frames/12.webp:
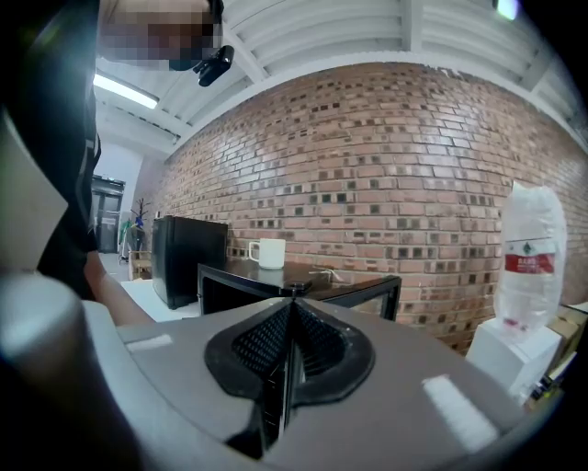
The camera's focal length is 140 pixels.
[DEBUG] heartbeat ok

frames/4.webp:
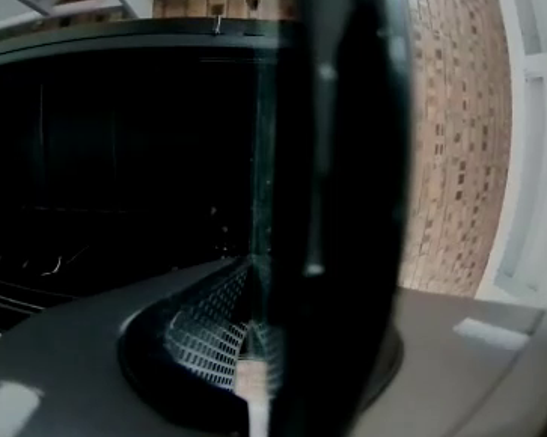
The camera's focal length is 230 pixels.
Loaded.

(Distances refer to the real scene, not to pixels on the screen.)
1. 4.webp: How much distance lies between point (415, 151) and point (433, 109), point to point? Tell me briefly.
As the crow flies, point (415, 151) to point (433, 109) is 18.6cm.
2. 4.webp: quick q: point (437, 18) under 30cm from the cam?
nope
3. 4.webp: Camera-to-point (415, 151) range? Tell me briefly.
Measured from the camera, point (415, 151) is 75.6cm away.
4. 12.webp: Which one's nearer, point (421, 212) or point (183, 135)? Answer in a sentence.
In the depth comparison of point (421, 212) and point (183, 135), the closer one is point (421, 212).
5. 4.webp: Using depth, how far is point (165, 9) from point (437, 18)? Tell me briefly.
Point (165, 9) and point (437, 18) sit about 102.5cm from each other.
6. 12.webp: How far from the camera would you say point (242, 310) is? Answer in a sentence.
Relative to the camera, point (242, 310) sits at a depth of 8.1cm.
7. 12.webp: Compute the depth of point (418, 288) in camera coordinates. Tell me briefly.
Point (418, 288) is at a depth of 44.8cm.
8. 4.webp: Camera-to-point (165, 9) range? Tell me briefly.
The camera is separated from point (165, 9) by 40.2cm.
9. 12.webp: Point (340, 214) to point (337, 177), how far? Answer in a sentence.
The actual distance between point (340, 214) and point (337, 177) is close to 18.7cm.
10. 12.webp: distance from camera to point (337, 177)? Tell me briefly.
From the lens, point (337, 177) is about 62.9cm away.
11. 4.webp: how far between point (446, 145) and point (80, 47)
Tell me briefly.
A string stretched from point (446, 145) to point (80, 47) would measure 113.0cm.
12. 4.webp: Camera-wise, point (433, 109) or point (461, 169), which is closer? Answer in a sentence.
Of point (433, 109) and point (461, 169), nearest the camera position is point (433, 109).
